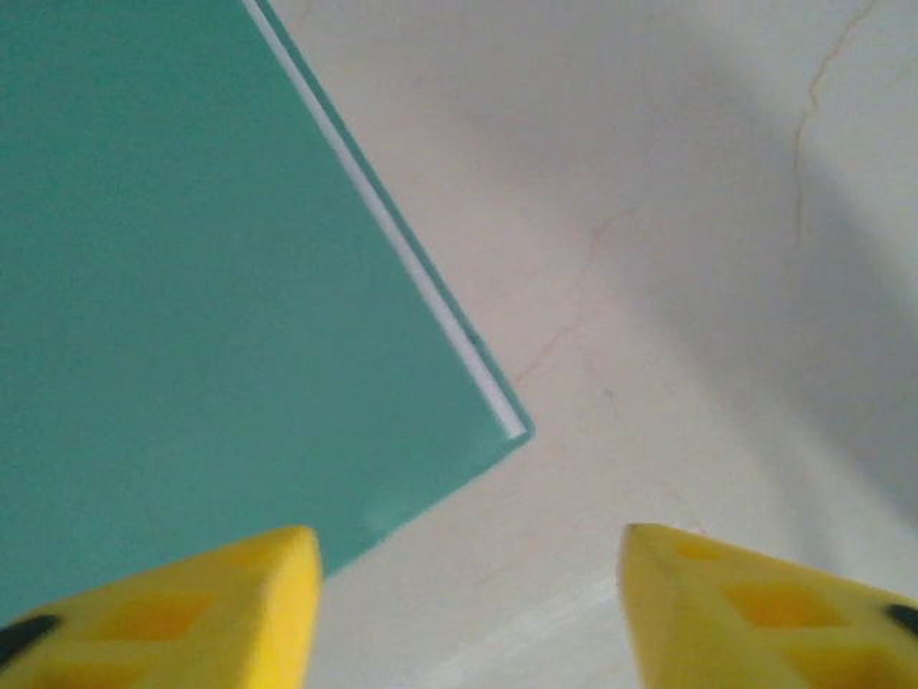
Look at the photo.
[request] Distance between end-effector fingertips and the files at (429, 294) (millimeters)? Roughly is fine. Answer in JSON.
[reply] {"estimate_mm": 174}
